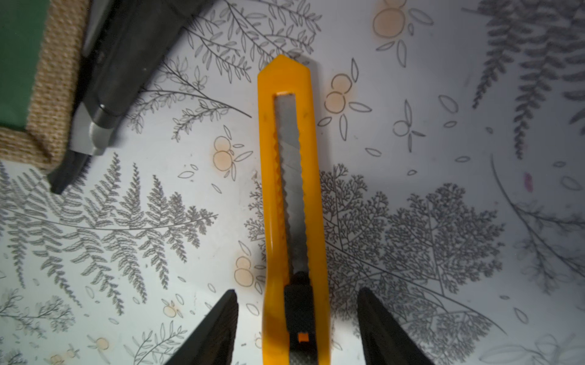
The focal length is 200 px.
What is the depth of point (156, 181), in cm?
11.0
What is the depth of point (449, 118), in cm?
8.9
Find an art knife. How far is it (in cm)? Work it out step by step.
Location: (295, 312)
Endpoints: (263, 210), (321, 209)
Apparent size = sqrt((321 - 263)^2 + (210 - 209)^2) = 58 px
Physical size: about 2.6 cm
Depth = focal length * physical size / apparent size = 200 * 2.6 / 58 = 9.0 cm
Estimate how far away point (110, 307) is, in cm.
12.6
